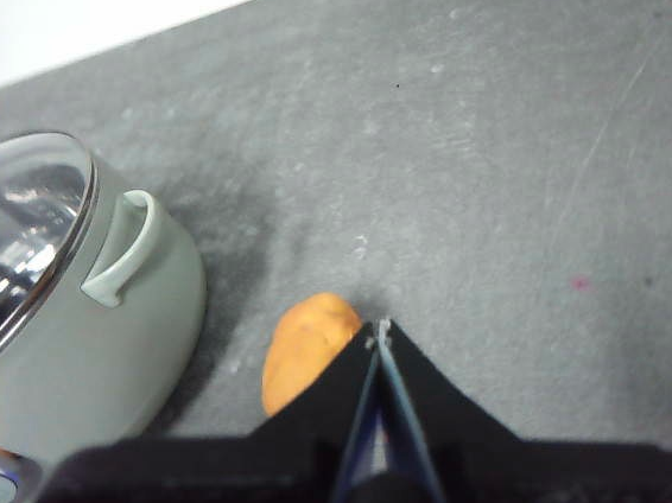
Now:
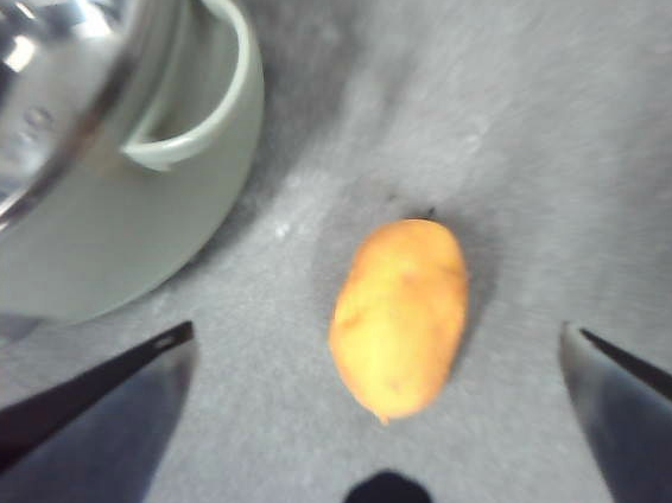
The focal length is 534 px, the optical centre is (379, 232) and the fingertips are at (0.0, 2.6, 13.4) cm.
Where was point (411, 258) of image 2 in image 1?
[306, 314]
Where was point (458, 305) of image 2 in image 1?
[347, 333]
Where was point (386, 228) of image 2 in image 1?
[292, 310]
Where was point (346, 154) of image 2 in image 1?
[274, 296]
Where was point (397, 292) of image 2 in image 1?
[297, 338]
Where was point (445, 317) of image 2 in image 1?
[337, 343]
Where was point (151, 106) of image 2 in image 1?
[97, 258]
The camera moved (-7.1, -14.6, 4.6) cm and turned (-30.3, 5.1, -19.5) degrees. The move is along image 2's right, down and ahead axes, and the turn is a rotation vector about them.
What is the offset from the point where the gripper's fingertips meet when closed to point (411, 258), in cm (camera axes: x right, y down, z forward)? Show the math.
Match in image 1: (306, 314)
Lens distortion: small
Without the rotation = (306, 314) rotated by (30.3, -5.1, 19.5) degrees = (275, -17)
Shift in y = -17 - 258 = -275 px
Pixels from centre = -17 - 232 = -249 px
Depth = (focal length × move down - pixels from centre × move ahead) / shift = (534 × (-14.6) - (-249) × 4.6) / (-275) = (-7796.4 - (-1145.4)) / (-275) = -6651 / (-275) = 24.2 cm
Right of the camera = (x - centre x) × depth / focal length = (411 - 379) × 24.2 / 534 = 1.5 cm
Down from the camera = (y - centre y) × depth / focal length = (258 - 232) × 24.2 / 534 = 1.2 cm
Offset = (right, down, depth) - fingertips = (1.5, 1.2, 24.2) - (0.0, 2.6, 13.4) = (1.5, -1.4, 10.8) cm
Would the fingertips close on that exact spot? no
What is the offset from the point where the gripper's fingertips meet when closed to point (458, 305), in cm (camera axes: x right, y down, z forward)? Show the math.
Match in image 1: (347, 333)
Lens distortion: small
Without the rotation = (347, 333) rotated by (30.3, -5.1, 19.5) degrees = (313, 20)
Shift in y = 20 - 305 = -285 px
Pixels from centre = 20 - 232 = -212 px
Depth = (focal length × move down - pixels from centre × move ahead) / shift = (534 × (-14.6) - (-212) × 4.6) / (-285) = (-7796.4 - (-975.2)) / (-285) = -6821.2 / (-285) = 23.9 cm
Right of the camera = (x - centre x) × depth / focal length = (458 - 379) × 23.9 / 534 = 3.5 cm
Down from the camera = (y - centre y) × depth / focal length = (305 - 232) × 23.9 / 534 = 3.3 cm
Offset = (right, down, depth) - fingertips = (3.5, 3.3, 23.9) - (0.0, 2.6, 13.4) = (3.5, 0.7, 10.5) cm
Would the fingertips close on that exact spot? no
